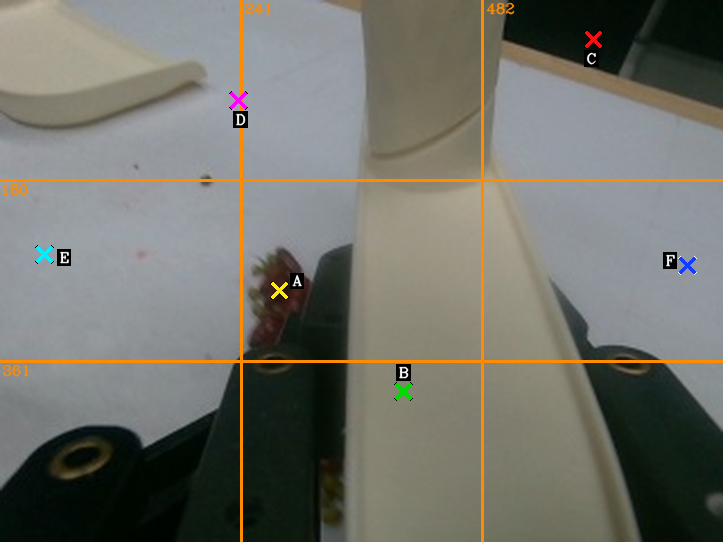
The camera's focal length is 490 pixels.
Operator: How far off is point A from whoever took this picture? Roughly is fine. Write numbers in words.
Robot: seven inches
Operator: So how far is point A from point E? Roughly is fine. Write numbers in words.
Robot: four inches
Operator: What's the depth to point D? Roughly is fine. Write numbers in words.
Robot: twelve inches
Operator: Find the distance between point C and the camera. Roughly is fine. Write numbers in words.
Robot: fifty-eight inches
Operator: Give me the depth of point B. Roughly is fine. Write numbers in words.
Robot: three inches
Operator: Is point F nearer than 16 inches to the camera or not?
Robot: yes
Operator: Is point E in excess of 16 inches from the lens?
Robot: no
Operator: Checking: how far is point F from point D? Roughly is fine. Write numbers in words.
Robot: ten inches
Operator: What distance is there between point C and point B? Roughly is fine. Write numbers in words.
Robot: sixty-eight inches
